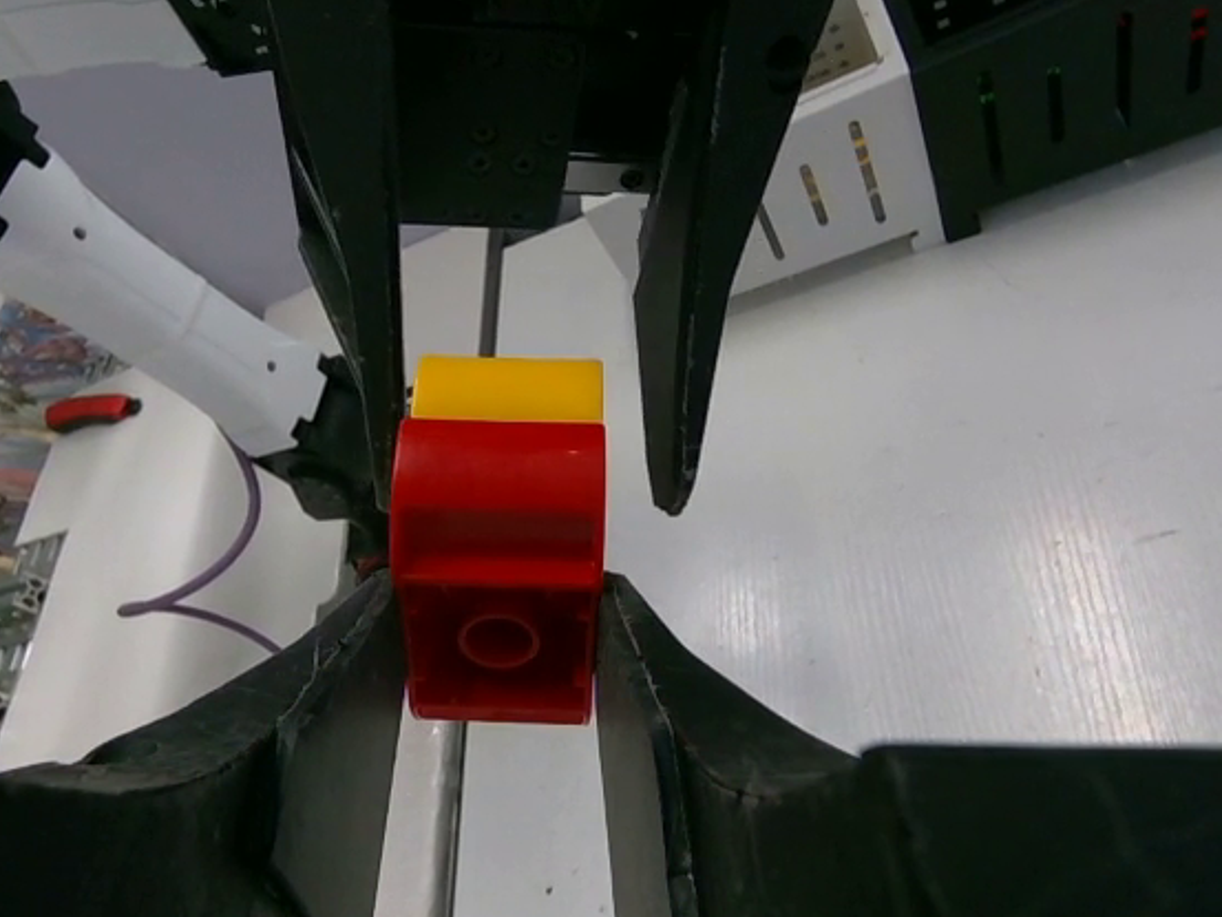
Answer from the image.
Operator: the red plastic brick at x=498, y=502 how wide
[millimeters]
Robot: around 32 mm
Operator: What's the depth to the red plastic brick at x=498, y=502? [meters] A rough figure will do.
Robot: around 0.13 m
